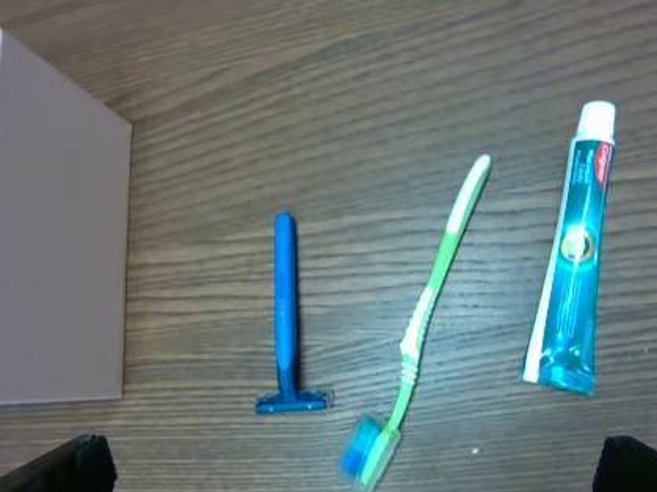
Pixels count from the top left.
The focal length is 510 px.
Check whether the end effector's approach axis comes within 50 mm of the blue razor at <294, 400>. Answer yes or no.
no
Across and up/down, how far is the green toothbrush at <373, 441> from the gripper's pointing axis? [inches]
right: 0.5 in, down: 4.4 in
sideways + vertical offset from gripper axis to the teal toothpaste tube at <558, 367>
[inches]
right: 4.0 in, down: 2.7 in
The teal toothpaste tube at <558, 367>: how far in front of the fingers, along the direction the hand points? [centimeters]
about 13.5 cm
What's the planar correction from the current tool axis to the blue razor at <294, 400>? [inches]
left: 1.2 in, down: 4.0 in
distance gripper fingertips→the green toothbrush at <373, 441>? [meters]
about 0.171 m
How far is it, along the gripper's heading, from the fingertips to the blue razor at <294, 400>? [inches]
about 5.9 in
